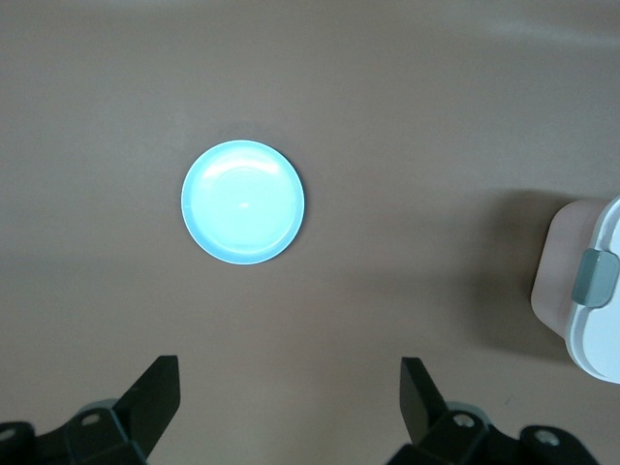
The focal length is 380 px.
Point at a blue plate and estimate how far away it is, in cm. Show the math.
Pixel: (242, 196)
Opposite edges: (242, 140), (242, 263)
Apparent size = 263 - 140 = 123 px
Real size: about 18.5 cm
Depth = focal length * real size / apparent size = 380 * 18.5 / 123 = 57.2 cm
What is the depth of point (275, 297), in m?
0.60
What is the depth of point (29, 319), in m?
0.62
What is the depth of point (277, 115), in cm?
55.8
